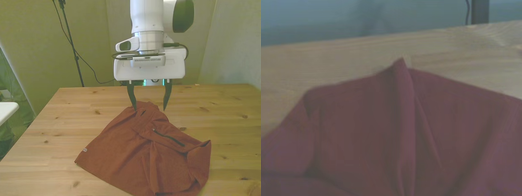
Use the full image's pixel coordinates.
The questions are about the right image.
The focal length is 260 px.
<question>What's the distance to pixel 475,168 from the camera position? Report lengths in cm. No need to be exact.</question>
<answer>approx. 31 centimeters</answer>
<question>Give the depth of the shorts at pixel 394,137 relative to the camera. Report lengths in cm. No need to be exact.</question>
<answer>approx. 33 centimeters</answer>
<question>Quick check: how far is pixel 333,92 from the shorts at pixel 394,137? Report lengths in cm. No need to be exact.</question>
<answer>approx. 11 centimeters</answer>
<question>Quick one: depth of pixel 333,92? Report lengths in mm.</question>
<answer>approx. 362 millimeters</answer>
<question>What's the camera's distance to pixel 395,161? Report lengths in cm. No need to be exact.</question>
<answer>approx. 32 centimeters</answer>
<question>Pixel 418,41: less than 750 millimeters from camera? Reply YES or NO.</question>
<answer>YES</answer>
